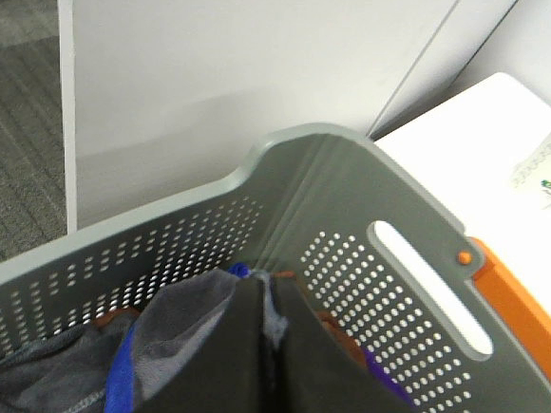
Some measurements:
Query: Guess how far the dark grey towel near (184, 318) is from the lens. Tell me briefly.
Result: 12.5 inches from the camera.
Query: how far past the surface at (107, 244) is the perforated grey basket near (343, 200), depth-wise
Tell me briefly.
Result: 3.6 inches, approximately.
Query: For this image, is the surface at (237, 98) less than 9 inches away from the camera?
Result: No
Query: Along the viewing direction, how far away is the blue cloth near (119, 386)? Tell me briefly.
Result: 11.9 inches or so.
